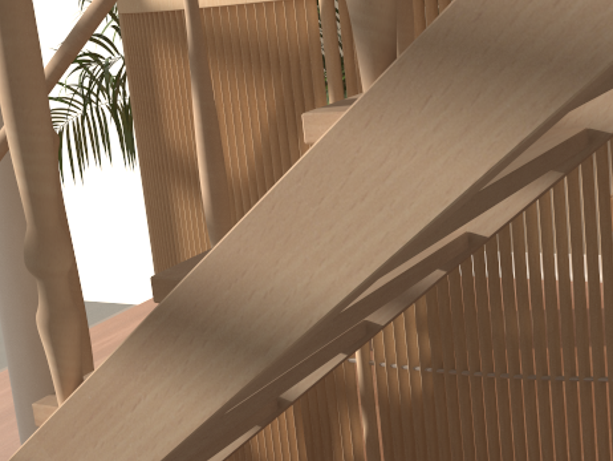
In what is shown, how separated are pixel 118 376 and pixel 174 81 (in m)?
1.44

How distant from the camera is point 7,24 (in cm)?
119

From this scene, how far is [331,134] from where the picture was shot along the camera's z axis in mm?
1023

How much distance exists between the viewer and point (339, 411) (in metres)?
2.45

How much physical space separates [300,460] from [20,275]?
91 cm

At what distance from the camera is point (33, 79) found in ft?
3.98

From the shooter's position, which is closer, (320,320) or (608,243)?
(320,320)

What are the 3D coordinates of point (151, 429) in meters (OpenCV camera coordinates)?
(-0.16, 0.21, 1.22)

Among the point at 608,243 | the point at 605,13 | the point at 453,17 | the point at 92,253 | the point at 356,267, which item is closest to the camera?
the point at 605,13

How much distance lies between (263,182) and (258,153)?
62 mm

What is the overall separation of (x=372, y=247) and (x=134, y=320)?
16.2ft

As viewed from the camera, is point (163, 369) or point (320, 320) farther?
point (163, 369)

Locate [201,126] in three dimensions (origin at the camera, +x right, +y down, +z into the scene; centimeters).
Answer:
(-20, -20, 224)

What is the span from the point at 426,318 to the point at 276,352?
122 cm

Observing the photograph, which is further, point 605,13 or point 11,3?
point 11,3

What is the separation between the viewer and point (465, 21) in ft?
3.08

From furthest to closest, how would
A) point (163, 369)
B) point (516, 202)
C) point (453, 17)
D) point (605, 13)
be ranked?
point (516, 202) → point (163, 369) → point (453, 17) → point (605, 13)

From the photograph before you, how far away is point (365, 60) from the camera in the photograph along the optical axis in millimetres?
1010

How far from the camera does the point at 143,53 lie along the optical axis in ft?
8.82

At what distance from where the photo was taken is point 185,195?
8.71 feet

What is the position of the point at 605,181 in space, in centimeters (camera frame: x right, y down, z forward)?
(51, -9, 210)

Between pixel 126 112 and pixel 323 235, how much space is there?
370cm

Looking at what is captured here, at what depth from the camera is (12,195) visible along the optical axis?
9.58ft
